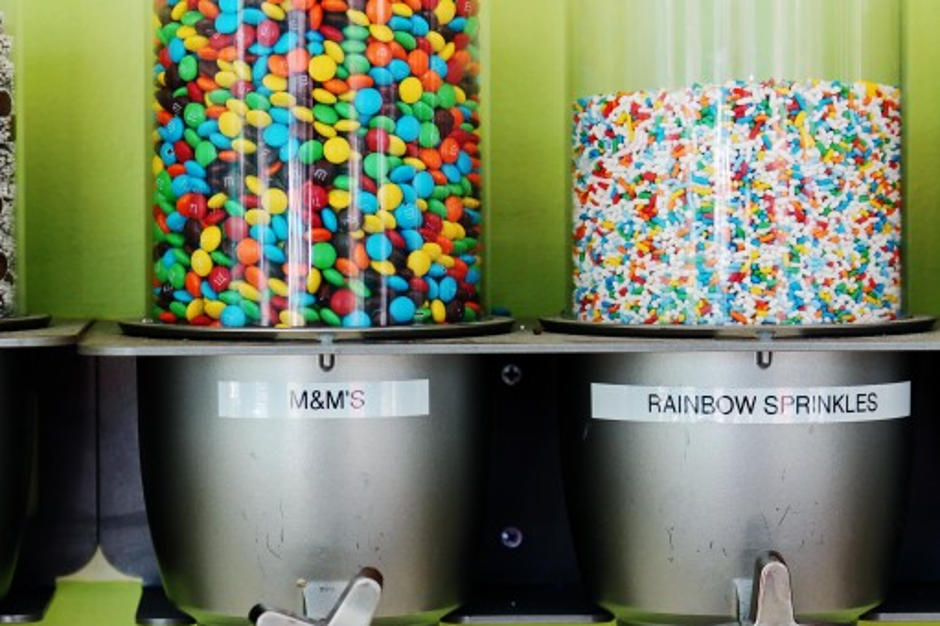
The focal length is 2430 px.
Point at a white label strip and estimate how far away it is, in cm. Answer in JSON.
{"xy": [749, 405], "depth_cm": 102.7}
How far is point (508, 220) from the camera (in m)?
1.219
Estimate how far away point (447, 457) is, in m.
1.050
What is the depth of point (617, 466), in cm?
105.8
